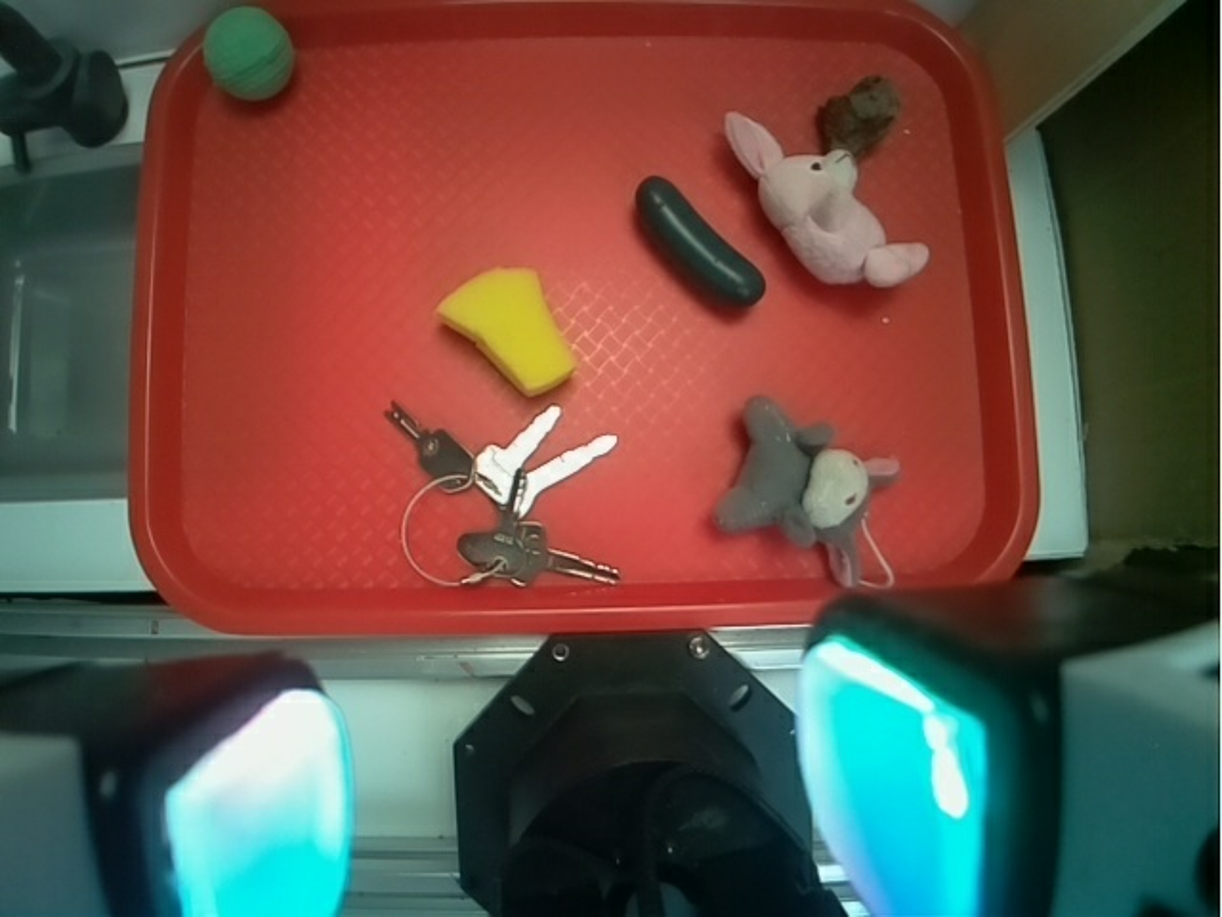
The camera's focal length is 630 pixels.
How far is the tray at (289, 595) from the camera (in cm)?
29.0
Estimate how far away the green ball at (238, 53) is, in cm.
27.7
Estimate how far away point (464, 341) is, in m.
0.288
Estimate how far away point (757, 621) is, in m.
0.272
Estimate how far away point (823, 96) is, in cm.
30.2
